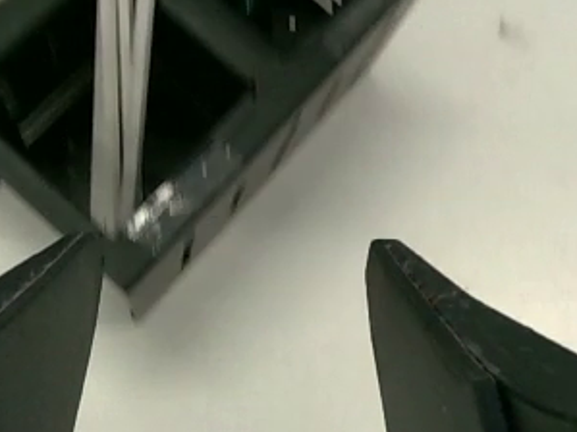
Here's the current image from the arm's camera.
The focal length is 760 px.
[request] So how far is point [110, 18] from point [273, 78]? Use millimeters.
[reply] 63 millimeters
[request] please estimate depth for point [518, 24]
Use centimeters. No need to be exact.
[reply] 44 centimeters
